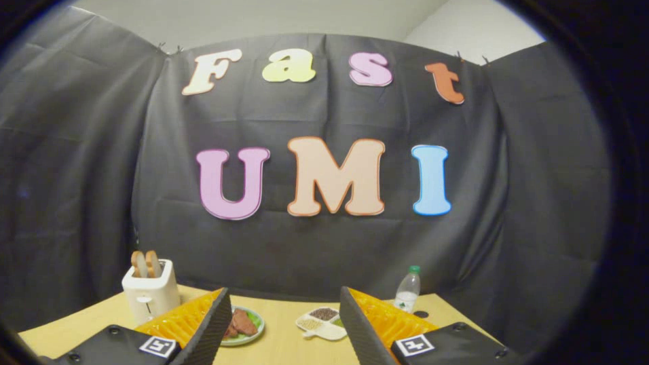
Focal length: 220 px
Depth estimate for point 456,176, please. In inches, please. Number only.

30.4

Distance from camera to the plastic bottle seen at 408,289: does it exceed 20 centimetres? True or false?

true

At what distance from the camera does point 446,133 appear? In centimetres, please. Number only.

79.2

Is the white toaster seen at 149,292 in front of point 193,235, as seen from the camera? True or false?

true

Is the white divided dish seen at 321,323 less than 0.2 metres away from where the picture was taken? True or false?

false

